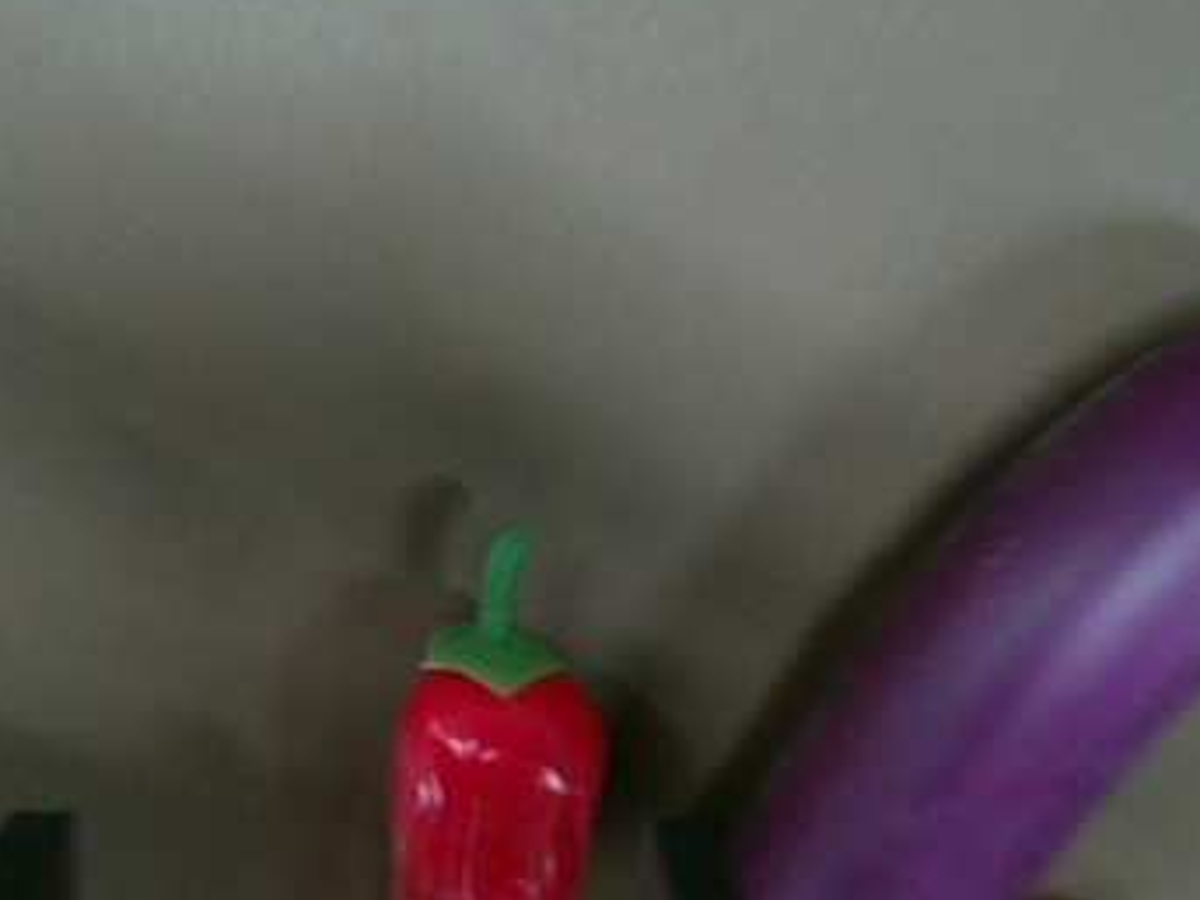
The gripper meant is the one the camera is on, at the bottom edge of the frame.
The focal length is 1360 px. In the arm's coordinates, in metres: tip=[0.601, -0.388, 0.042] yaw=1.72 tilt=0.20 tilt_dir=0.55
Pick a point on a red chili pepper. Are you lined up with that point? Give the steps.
Red chili pepper: at (498, 740)
Going straight down, the gripper lands at: (352, 670)
Gap right in the image ≈ 0.021 m
Gap up in the image ≈ -0.002 m
Image right, in the arm's axes = (cos(yaw), sin(yaw)) = (cos(1.72), sin(1.72)) = (-0.149, 0.989)
Image up, in the arm's axes = (-sin(yaw), cos(yaw)) = (-0.989, -0.149)
Move = gap right · image right + gap up · image up = 0.021 · (-0.149, 0.989) + (-0.002) · (-0.989, -0.149) = (-0.001, 0.021) m
Target = tip + move = (0.601, -0.388) + (-0.001, 0.021) = (0.600, -0.367) m
Length of the move = √((-0.001)² + 0.021²) = 0.021 m
Lined up (within 0.02 m)? 0.021 ≥ 0.02, so no
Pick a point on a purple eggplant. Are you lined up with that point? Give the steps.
Purple eggplant: at (1159, 523)
Going straight down, the gripper lands at: (352, 670)
Gap right in the image ≈ 0.114 m
Gap up in the image ≈ 0.029 m
Image right, in the arm's axes = (cos(yaw), sin(yaw)) = (cos(1.72), sin(1.72)) = (-0.149, 0.989)
Image up, in the arm's axes = (-sin(yaw), cos(yaw)) = (-0.989, -0.149)
Move = gap right · image right + gap up · image up = 0.114 · (-0.149, 0.989) + 0.029 · (-0.989, -0.149) = (-0.046, 0.108) m
Target = tip + move = (0.601, -0.388) + (-0.046, 0.108) = (0.555, -0.280) m
Length of the move = √((-0.046)² + 0.108²) = 0.117 m
Lined up (within 0.02 m)? 0.117 ≥ 0.02, so no
